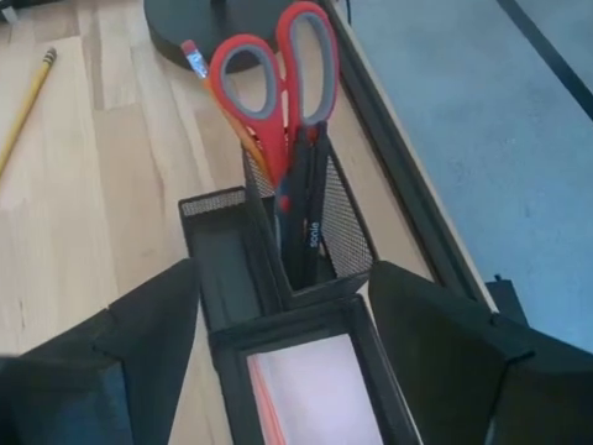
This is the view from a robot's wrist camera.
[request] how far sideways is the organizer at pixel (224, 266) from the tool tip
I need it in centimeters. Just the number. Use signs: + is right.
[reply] -3
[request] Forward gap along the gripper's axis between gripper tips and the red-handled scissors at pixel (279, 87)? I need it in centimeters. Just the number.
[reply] 14
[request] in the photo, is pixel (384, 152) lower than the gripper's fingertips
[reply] no
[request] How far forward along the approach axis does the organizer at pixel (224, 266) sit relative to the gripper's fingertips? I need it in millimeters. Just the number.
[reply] 183
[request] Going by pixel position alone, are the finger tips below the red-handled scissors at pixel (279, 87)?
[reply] yes
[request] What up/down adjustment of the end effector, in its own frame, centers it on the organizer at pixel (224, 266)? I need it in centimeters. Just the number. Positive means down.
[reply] 8
